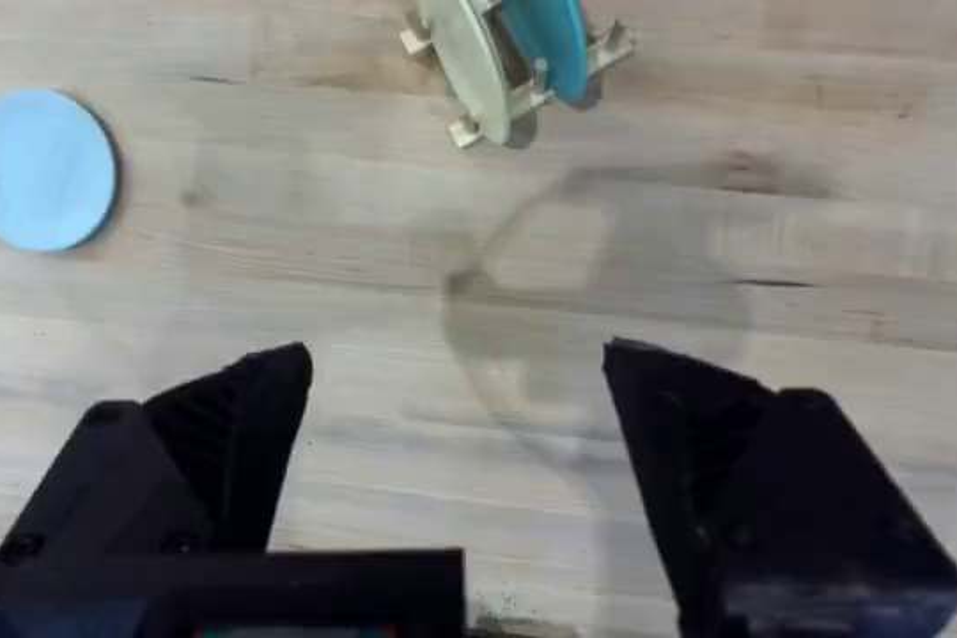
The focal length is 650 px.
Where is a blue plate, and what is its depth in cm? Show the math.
Position in the image: (41, 174)
Endpoints: (39, 91), (39, 250)
Size in pixels = 250 - 91 = 159 px
Actual size ≈ 11.3 cm
Distance = focal length × actual size / size in pixels = 650 × 11.3 / 159 = 46.2 cm
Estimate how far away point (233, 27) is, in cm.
44.6
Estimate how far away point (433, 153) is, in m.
0.443
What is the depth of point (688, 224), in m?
0.433
